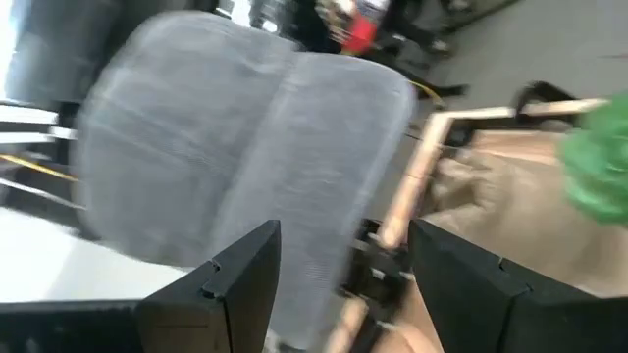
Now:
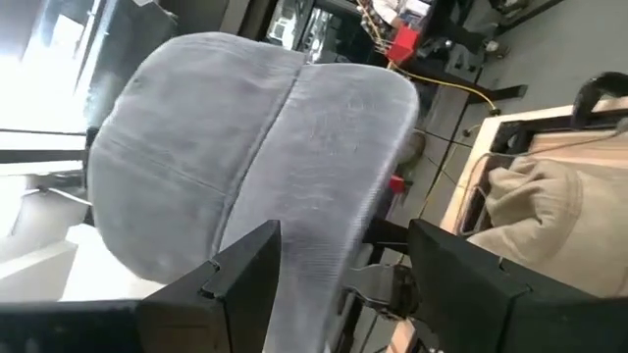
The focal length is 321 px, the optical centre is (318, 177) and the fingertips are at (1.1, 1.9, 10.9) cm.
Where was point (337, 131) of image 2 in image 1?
[338, 118]
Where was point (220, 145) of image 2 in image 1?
[222, 124]
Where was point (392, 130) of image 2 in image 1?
[392, 119]
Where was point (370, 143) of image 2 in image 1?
[371, 131]
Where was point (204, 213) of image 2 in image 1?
[206, 187]
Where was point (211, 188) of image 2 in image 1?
[214, 164]
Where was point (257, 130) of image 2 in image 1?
[257, 111]
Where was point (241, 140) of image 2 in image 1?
[243, 120]
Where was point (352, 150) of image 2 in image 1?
[354, 136]
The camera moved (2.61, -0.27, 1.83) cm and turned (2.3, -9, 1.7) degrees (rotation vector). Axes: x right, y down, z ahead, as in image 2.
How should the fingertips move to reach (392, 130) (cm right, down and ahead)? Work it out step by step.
Same point in image 1: (392, 119)
Lens distortion: small
Without the rotation = (392, 119) rotated by (-2.3, 9, -1.7) degrees = (445, 127)
Parallax in x = 445 - 392 = 53 px
Pixels from centre = 445 - 318 = 127 px
Depth = (focal length · move right - pixels from centre · move ahead) / parallax = (321 · 2.61 - 127 · 1.83) / 53 = (837.81 - 232.41) / 53 = 605.4 / 53 = 11.4 cm
Right of the camera = (x - centre x) · depth / focal length = (392 - 318) · 11.4 / 321 = 2.6 cm
Down from the camera = (y - centre y) · depth / focal length = (130 - 177) · 11.4 / 321 = -1.7 cm
Offset = (right, down, depth) - fingertips = (2.6, -1.7, 11.4) - (1.1, 1.9, 10.9) = (1.5, -3.6, 0.5) cm
Between the fingers? no
